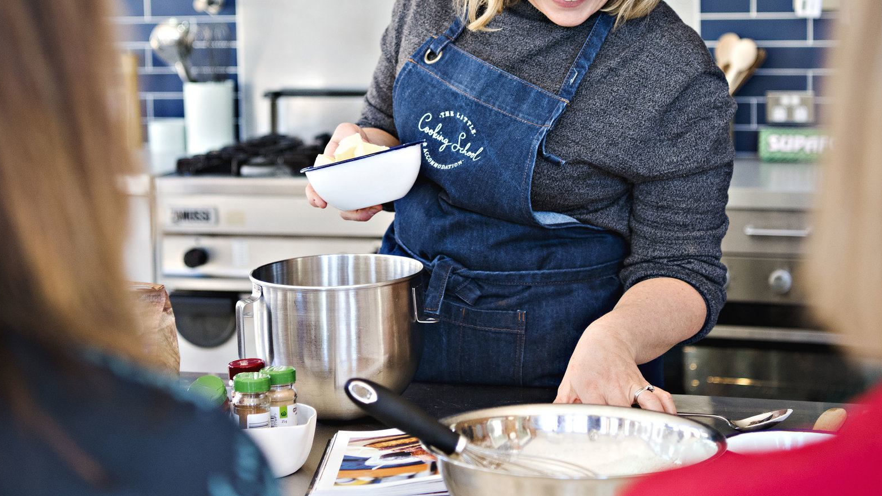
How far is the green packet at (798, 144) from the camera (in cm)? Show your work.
Opposite edges: (758, 143), (828, 145)
Real size ≈ 18.9 cm
Size in the image = √((828 - 758)² + (145 - 143)²) = 70 px
Focal length ≈ 1200 px
Depth = focal length × real size / size in the image = 1200 × 18.9 / 70 = 324.0 cm
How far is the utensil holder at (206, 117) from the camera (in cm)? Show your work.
Opposite edges: (209, 81), (209, 151)
Real size ≈ 21.4 cm
Size in the image = 151 - 81 = 70 px
Depth = focal length × real size / size in the image = 1200 × 21.4 / 70 = 366.9 cm
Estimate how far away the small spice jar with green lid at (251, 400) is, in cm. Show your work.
Opposite edges: (250, 371), (250, 428)
Real size ≈ 6.4 cm
Size in the image = 428 - 371 = 57 px
Depth = focal length × real size / size in the image = 1200 × 6.4 / 57 = 134.7 cm
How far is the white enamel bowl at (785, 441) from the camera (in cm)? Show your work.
Opposite edges: (726, 445), (832, 436)
Real size ≈ 11.0 cm
Size in the image = √((832 - 726)² + (445 - 436)²) = 106 px
Depth = focal length × real size / size in the image = 1200 × 11.0 / 106 = 124.5 cm
